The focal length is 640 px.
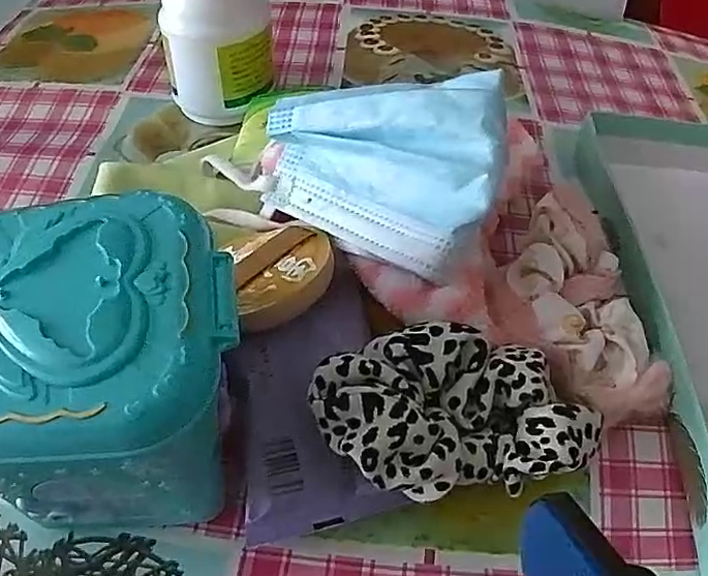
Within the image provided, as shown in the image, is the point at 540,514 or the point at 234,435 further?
the point at 234,435

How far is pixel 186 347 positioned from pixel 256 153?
0.531 feet

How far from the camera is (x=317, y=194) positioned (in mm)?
230

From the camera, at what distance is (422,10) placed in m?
0.43

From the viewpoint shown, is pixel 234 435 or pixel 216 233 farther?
pixel 216 233

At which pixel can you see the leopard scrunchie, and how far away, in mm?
(449, 407), 198 mm

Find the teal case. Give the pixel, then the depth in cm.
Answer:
(71,351), 13.3 cm

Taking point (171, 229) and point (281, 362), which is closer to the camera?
point (171, 229)

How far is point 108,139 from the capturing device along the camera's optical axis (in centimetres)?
32.5

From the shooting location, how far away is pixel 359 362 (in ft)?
0.62

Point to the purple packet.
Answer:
(288, 433)

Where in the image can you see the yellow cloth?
(149, 175)

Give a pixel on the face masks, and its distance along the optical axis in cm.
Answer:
[392, 180], 21.1 cm

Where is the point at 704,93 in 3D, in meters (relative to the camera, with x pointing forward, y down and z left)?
(0.392, -0.139, -0.256)

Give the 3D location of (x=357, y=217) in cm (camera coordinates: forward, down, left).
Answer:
(21.8, -2.4, -0.1)

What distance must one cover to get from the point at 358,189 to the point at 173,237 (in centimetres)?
7.9

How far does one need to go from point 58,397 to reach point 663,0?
610 mm

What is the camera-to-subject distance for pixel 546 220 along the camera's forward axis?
24.4 centimetres

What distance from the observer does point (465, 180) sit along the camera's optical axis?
198 millimetres

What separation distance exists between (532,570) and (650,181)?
0.891 feet

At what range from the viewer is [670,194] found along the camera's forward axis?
0.31 metres

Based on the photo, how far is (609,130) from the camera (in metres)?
0.31
